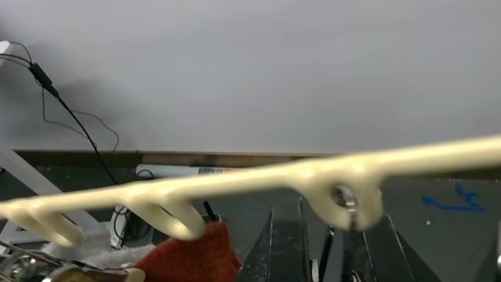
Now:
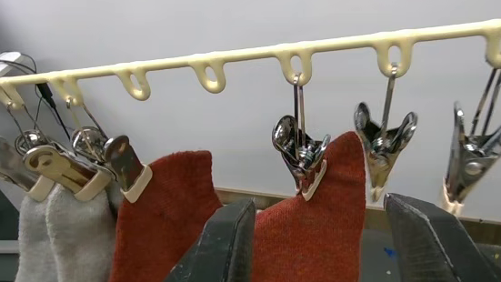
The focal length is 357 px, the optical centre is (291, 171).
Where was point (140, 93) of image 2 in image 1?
moved
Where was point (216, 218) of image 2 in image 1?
on the gripper
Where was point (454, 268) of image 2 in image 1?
on the gripper
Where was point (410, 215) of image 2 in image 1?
on the gripper
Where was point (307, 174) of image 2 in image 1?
moved
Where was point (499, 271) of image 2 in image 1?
on the gripper
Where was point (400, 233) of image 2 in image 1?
on the gripper
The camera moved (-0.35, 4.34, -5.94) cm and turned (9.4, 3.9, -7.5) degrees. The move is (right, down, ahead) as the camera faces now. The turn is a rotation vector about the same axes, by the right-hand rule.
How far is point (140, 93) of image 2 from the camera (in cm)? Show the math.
Match in image 1: it moved, so can't triangulate
Estimated depth ~ 21.4 cm
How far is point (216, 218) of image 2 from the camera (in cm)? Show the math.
Match in image 1: it moves with the camera, so can't triangulate
Estimated depth ~ 8.4 cm
